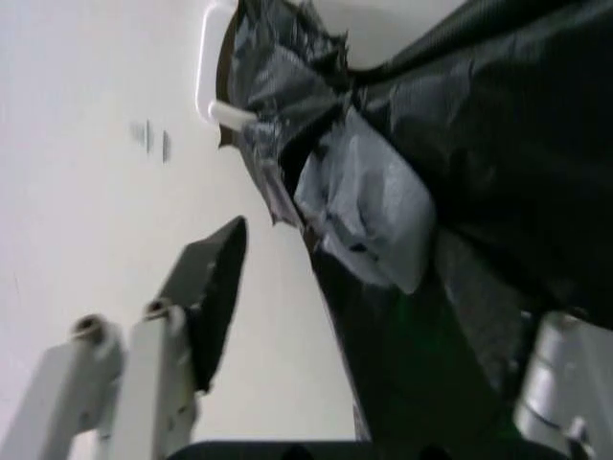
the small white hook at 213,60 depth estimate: 16.5 cm
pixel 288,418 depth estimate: 27.4 cm
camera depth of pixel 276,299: 22.2 cm
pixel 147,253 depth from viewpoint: 24.3 cm
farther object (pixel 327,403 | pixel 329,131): pixel 327,403
